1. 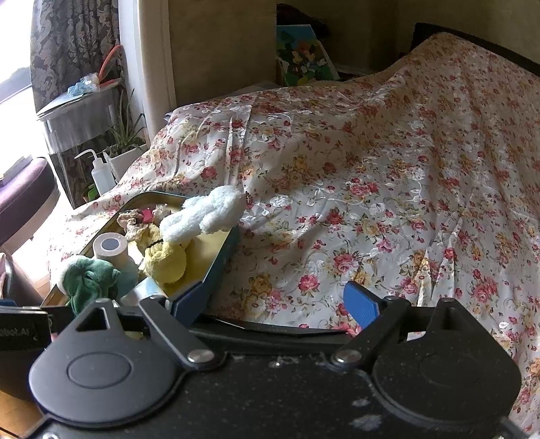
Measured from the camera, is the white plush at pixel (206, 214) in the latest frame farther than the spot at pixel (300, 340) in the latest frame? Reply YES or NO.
YES

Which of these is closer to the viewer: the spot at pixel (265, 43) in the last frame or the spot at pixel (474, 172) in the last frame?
The spot at pixel (474, 172) in the last frame

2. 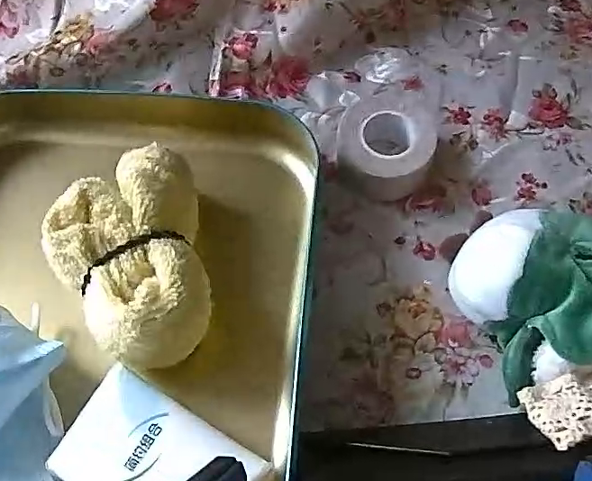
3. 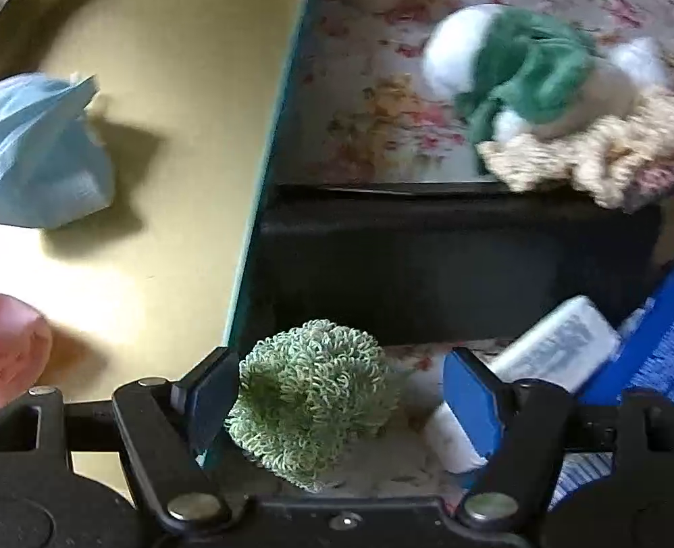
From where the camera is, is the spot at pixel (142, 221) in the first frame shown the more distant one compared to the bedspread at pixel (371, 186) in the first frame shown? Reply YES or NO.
NO

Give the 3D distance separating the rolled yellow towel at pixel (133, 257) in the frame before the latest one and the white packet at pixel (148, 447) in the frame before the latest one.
7.3 cm

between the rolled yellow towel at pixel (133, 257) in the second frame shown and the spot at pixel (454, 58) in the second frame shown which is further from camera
The spot at pixel (454, 58) in the second frame shown

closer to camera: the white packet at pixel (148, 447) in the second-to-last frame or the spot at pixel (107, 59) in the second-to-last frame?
The white packet at pixel (148, 447) in the second-to-last frame

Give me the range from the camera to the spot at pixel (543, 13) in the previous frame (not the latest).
38.8 cm

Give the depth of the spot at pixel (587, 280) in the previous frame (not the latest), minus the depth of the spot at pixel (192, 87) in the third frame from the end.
-27.6 cm

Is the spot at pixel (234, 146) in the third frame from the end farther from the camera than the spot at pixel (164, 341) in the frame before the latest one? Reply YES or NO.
YES

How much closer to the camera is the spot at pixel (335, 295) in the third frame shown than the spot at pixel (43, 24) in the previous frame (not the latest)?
16.5 cm

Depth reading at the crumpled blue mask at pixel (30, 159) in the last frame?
19.3 cm

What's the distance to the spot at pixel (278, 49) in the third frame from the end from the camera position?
66.3 cm

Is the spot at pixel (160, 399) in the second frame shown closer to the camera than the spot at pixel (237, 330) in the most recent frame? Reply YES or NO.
NO

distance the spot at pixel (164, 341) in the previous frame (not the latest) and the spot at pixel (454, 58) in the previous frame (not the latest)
22.8 cm

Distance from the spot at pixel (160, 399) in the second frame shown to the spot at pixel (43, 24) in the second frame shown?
23.5 cm

